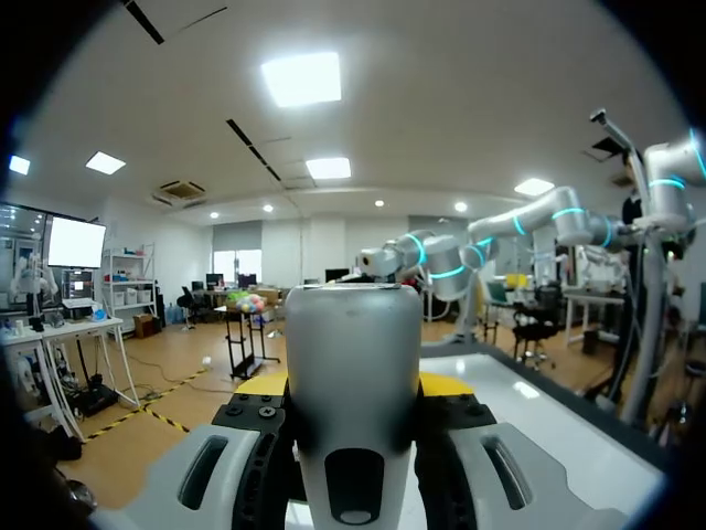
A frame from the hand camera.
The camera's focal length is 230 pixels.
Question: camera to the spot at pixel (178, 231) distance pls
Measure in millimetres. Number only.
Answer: 4075

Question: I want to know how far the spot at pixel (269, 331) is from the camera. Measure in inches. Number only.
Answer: 162.5

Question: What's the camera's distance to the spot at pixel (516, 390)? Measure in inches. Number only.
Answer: 16.0

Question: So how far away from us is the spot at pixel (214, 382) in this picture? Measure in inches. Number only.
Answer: 72.1

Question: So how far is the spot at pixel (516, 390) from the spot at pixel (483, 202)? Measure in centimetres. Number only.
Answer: 470.1

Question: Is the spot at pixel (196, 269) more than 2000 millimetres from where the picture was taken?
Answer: yes

